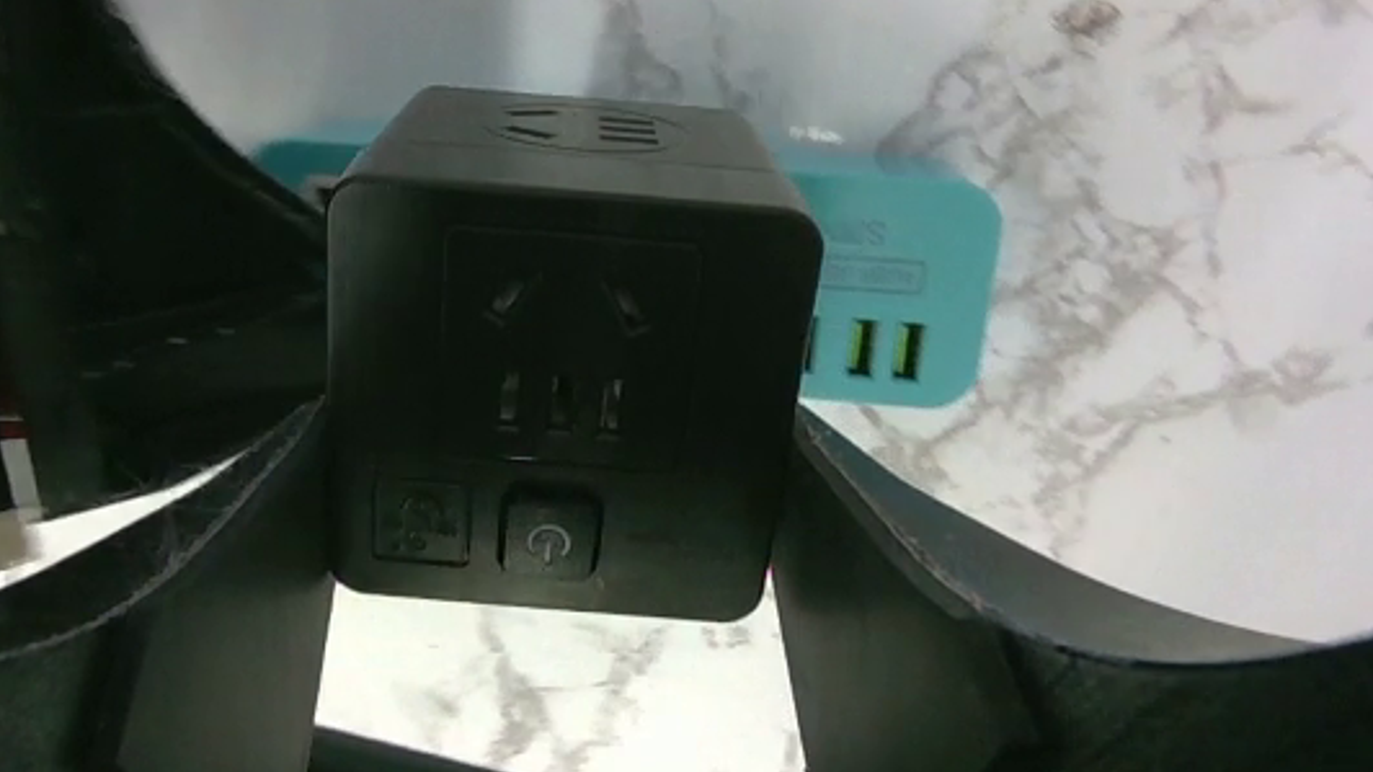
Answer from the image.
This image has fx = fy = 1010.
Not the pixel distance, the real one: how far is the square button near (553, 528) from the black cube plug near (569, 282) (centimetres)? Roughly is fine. I'd say 3 cm.
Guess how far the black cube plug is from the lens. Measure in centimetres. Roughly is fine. Maybe 12 cm.
